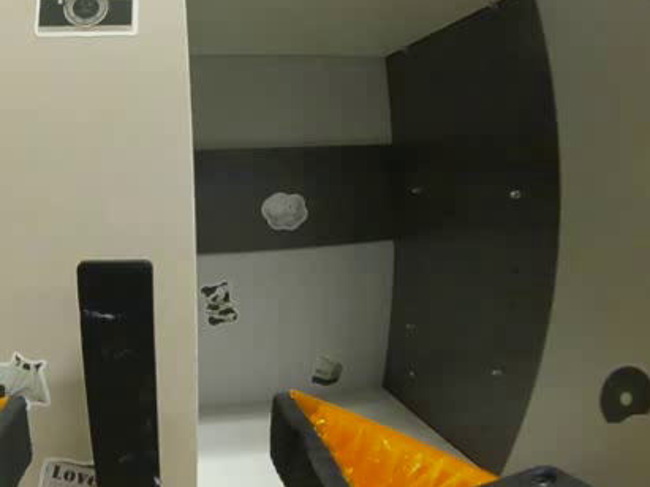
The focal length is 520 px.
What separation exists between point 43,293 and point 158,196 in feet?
0.246

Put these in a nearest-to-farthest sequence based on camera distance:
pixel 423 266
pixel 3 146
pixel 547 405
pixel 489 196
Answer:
1. pixel 3 146
2. pixel 547 405
3. pixel 489 196
4. pixel 423 266

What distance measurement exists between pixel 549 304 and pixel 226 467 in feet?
1.077

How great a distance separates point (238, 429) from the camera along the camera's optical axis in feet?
1.749

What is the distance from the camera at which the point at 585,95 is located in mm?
283

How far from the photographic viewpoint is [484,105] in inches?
15.65

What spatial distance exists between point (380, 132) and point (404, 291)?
0.698ft

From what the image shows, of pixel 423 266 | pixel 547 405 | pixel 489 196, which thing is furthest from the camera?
pixel 423 266

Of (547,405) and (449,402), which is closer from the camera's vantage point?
(547,405)

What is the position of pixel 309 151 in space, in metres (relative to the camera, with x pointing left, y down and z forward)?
(0.016, -0.118, 0.579)

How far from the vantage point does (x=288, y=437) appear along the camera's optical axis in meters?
0.144

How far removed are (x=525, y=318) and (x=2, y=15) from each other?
0.407 m

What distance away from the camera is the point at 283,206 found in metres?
0.584

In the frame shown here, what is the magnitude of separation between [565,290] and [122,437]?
0.289m

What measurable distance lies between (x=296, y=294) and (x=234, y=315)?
7.7 cm

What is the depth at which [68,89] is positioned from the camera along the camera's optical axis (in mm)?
197

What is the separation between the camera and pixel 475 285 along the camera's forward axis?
45.1 centimetres

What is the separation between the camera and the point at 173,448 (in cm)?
24.2

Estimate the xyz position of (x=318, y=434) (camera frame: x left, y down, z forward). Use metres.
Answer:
(-0.002, 0.060, 0.135)

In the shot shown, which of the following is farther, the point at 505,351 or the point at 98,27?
the point at 505,351

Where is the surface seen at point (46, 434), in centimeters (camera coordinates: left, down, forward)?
(13.2, 11.9, 22.1)

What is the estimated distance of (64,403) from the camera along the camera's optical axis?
0.221m

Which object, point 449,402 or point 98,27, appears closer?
point 98,27
